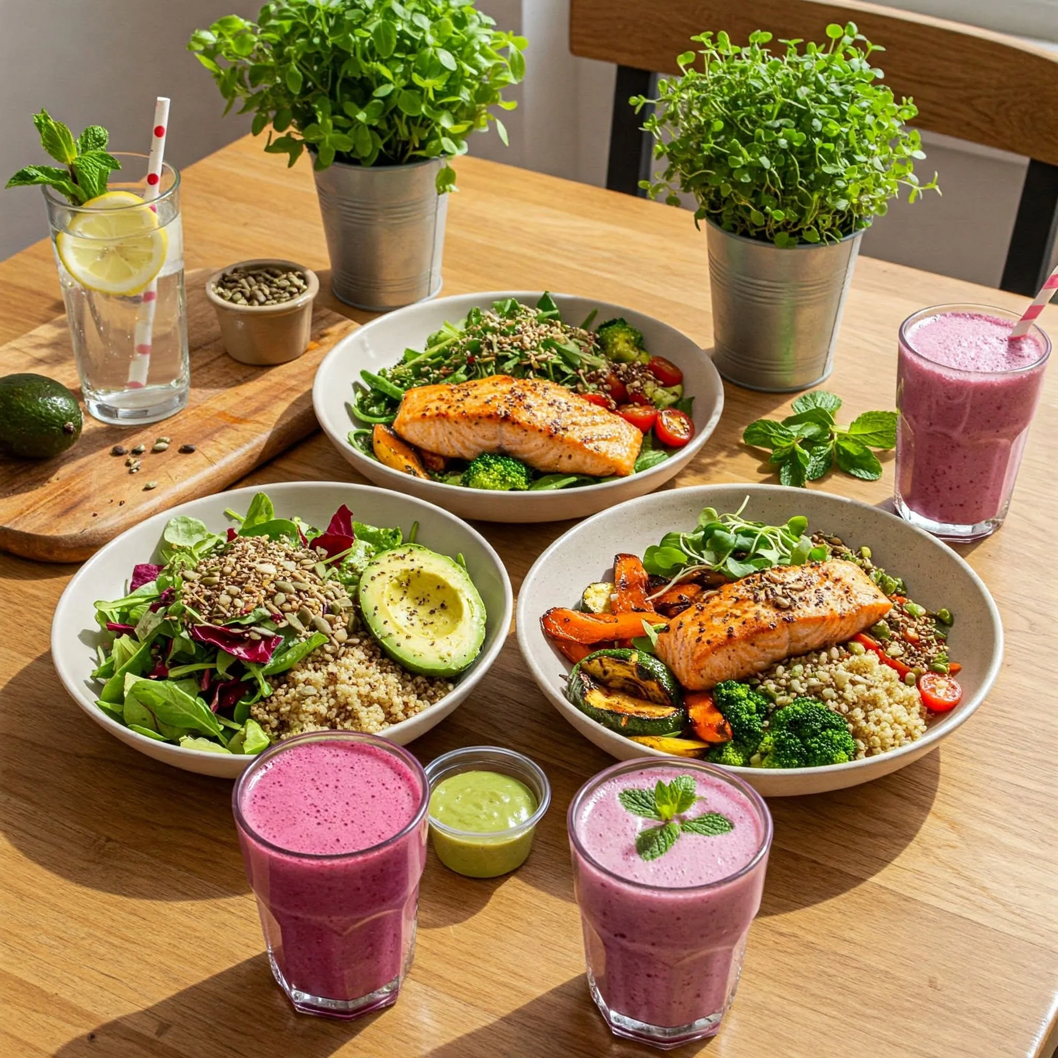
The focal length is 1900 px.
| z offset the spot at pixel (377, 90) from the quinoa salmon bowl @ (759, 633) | 22.4 centimeters. |
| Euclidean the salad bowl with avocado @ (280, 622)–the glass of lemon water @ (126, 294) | 27.1 centimeters. |
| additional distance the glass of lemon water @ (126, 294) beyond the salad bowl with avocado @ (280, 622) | 17.1 centimeters. |
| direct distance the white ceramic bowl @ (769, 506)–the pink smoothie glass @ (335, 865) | 37.5 centimeters. |
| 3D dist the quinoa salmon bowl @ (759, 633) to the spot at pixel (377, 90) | 43.6 centimeters. |
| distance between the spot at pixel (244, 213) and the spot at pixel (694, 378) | 41.5 centimeters. |
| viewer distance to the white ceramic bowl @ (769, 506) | 103.1 centimeters. |
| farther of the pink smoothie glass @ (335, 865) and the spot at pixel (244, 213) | The spot at pixel (244, 213). |
